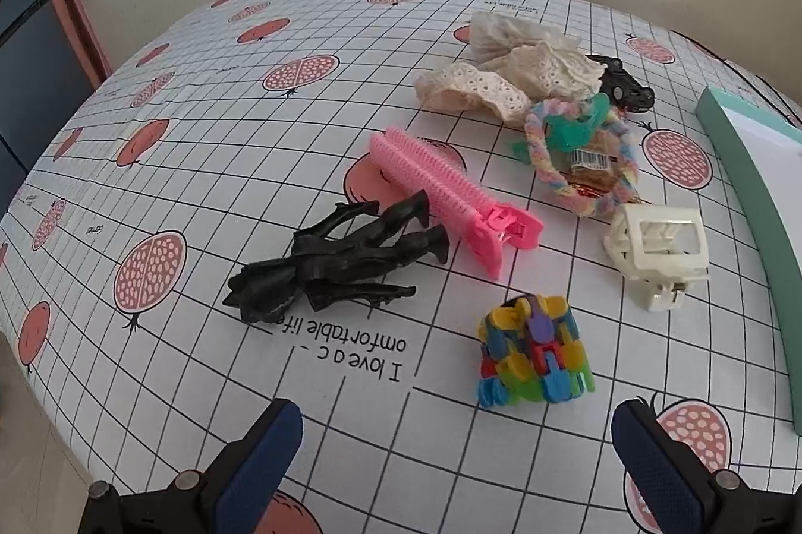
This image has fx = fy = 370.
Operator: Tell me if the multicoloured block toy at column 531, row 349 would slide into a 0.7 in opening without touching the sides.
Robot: nope
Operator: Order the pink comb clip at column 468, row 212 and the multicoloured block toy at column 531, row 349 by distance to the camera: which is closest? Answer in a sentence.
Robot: The nearer to the camera, of the pink comb clip at column 468, row 212 and the multicoloured block toy at column 531, row 349, is the multicoloured block toy.
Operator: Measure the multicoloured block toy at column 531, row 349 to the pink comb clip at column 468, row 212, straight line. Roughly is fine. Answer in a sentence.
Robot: Measured point to point, the multicoloured block toy at column 531, row 349 and the pink comb clip at column 468, row 212 are 7 cm apart.
